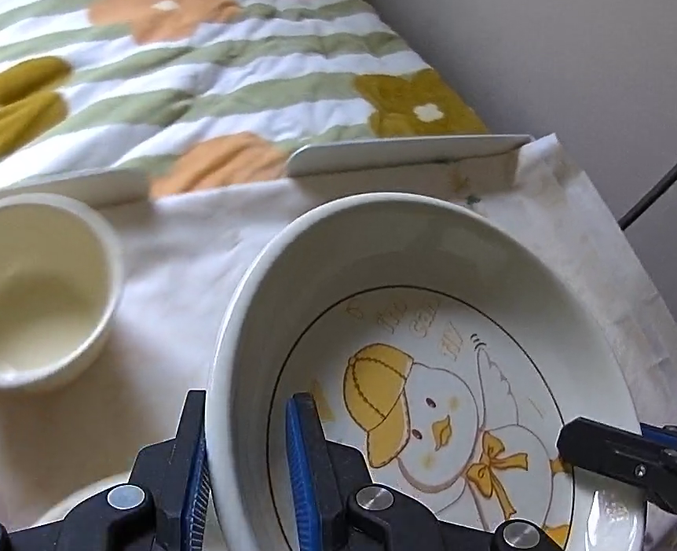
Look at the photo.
(1) Please report the distance between the lens and point (230, 137). [centimeters] Round it. Format: JSON
Solution: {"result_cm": 65}
(2) How much further from the camera does point (385, 130) appear to be than point (2, 428) (centimeters)? Round it. Format: JSON
Solution: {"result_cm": 54}
(3) How do point (137, 292) and point (590, 484) compare, which is closer to the camera? Format: JSON
Solution: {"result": "point (590, 484)"}
(4) Estimate the distance from the camera to point (42, 507). [centimeters] Round it. Format: JSON
Solution: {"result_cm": 20}
(5) Please estimate how far point (385, 130) lies from point (230, 137). [centimeters] Round it. Format: JSON
Solution: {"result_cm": 25}
(6) From the camera, how far is point (470, 254) (centimeters)? Round it. Format: JSON
Solution: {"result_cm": 19}
